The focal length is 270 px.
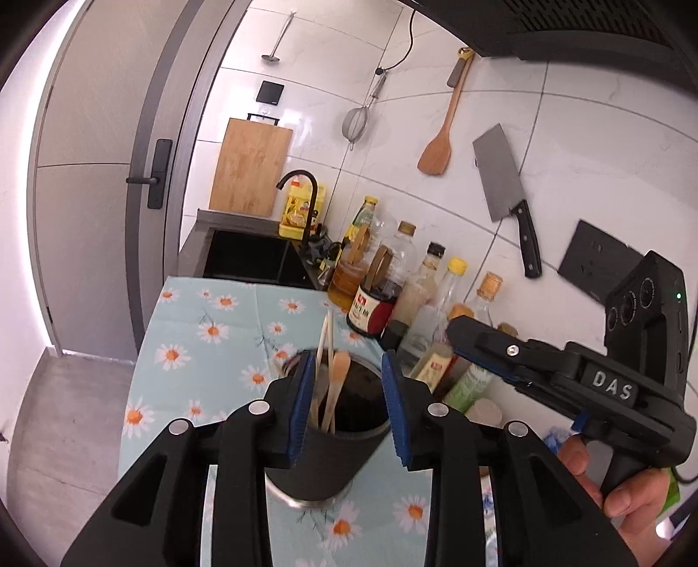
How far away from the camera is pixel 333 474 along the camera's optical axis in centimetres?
20.0

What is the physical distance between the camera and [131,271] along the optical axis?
902mm

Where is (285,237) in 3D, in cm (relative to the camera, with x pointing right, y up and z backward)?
(-25.6, 21.7, -103.4)

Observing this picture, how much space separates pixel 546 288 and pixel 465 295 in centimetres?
16.4

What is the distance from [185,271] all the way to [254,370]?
14.21 inches

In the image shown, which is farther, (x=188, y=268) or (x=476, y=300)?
(x=188, y=268)

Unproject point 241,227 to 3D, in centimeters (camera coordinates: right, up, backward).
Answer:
(-42.4, 25.2, -97.1)

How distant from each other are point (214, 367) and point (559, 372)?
0.424 m

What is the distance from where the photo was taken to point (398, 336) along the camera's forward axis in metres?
0.529

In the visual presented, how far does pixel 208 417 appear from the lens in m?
0.292

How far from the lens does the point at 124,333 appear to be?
101.0 cm

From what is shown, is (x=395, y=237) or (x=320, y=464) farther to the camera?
(x=395, y=237)

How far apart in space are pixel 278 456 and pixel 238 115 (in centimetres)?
106.7

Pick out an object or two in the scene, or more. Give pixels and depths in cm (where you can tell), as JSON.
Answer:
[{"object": "dark holder", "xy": [336, 458], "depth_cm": 18.1}, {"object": "daisy-print cloth", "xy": [210, 332], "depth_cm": 43.7}, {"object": "black sink", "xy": [249, 257], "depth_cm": 99.0}, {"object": "wooden spoon", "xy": [338, 384], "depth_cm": 25.3}, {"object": "grey door", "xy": [100, 175]}, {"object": "cleaver", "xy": [506, 192], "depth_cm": 37.7}]

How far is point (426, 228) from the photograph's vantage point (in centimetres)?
57.4

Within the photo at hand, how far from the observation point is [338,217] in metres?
1.012

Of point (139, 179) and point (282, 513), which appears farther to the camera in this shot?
point (139, 179)

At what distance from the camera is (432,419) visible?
7.3 centimetres
